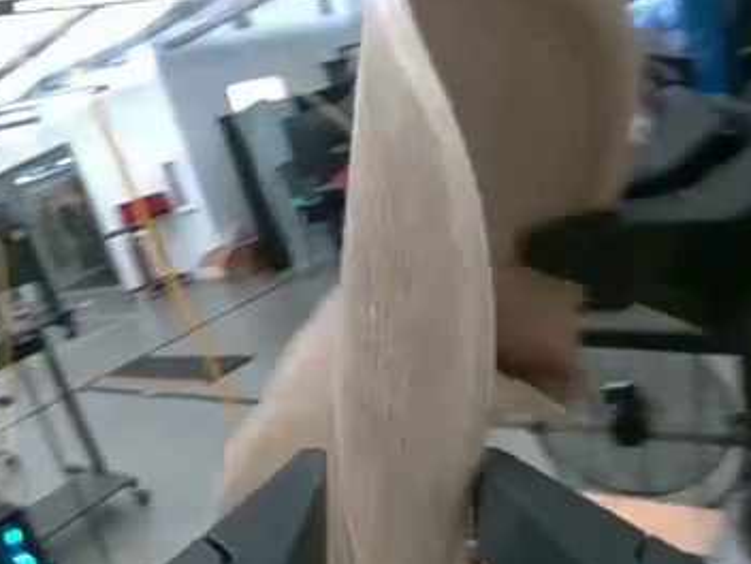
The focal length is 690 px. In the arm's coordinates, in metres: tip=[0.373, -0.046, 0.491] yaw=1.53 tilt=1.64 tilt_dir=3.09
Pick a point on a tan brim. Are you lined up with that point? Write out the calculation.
Tan brim: pixel (412, 366)
Going straight down, the gripper lands at: (395, 471)
Gap right in the image ≈ 0.006 m
Gap up in the image ≈ 0.000 m
Image right, in the arm's axes = (cos(yaw), sin(yaw)) = (cos(1.53), sin(1.53)) = (0.041, 0.999)
Image up, in the arm's axes = (-sin(yaw), cos(yaw)) = (-0.999, 0.041)
Move = gap right × image right + gap up × image up = 0.006 × (0.041, 0.999) + 0.000 × (-0.999, 0.041) = (0.000, 0.006) m
New position = tip + move = (0.373, -0.046) + (0.000, 0.006) = (0.373, -0.040) m
Distance to move = √(0.000² + 0.006²) = 0.006 m
Lined up (within 0.02 m)? 0.006 < 0.02, so yes
